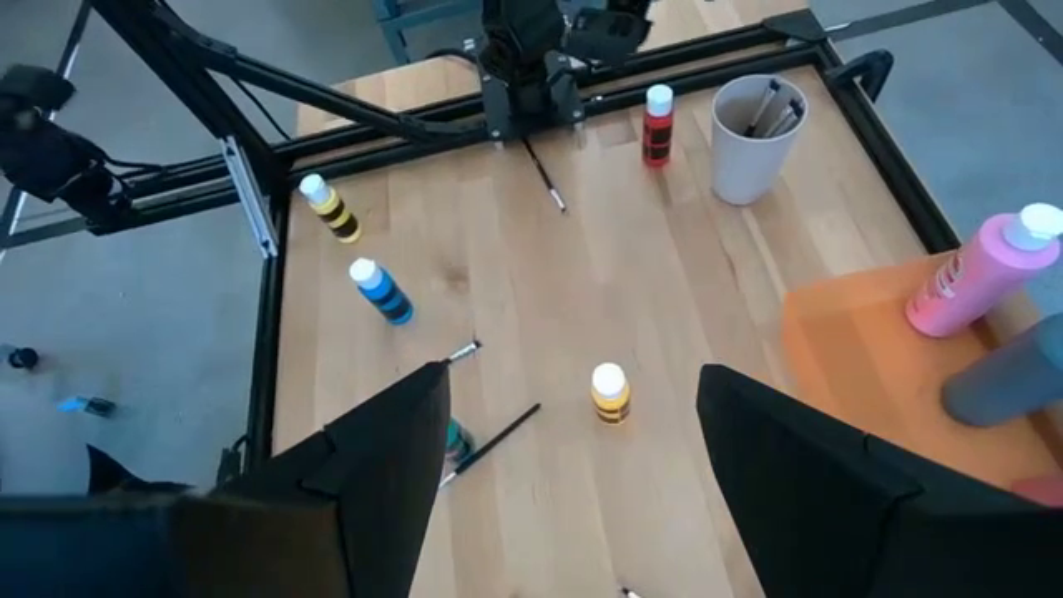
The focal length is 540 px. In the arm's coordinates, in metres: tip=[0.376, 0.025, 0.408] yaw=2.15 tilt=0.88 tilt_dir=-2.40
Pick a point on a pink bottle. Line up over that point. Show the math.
Pink bottle: at (1014, 248)
Going straight down, the gripper lands at: (631, 544)
Gap right in the image: about 0.296 m
Gap up in the image: about 0.185 m
Image right, in the arm's axes = (cos(yaw), sin(yaw)) = (cos(2.15), sin(2.15)) = (-0.547, 0.837)
Image up, in the arm's axes = (-sin(yaw), cos(yaw)) = (-0.837, -0.547)
Move = gap right * image right + gap up * image up = 0.296 * (-0.547, 0.837) + 0.185 * (-0.837, -0.547) = (-0.317, 0.147) m
Target = tip + move = (0.376, 0.025) + (-0.317, 0.147) = (0.059, 0.172) m
Length of the move = sqrt((-0.317)^2 + 0.147^2) = 0.349 m
Lined up before moving (within 0.02 m)? 0.349 >= 0.02, so no
